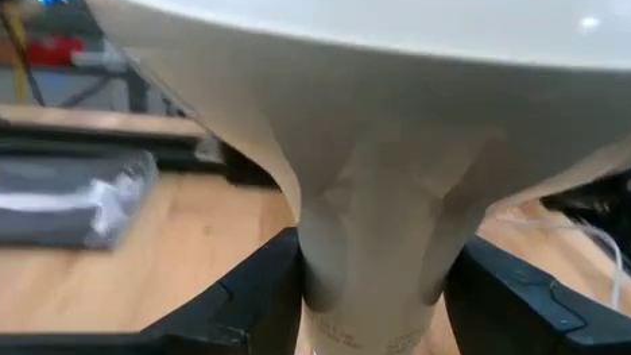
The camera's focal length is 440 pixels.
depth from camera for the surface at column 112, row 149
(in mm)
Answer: 511 mm
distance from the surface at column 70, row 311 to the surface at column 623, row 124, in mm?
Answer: 349 mm
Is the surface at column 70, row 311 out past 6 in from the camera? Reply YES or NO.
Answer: YES
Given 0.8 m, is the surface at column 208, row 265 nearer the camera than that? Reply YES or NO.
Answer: YES
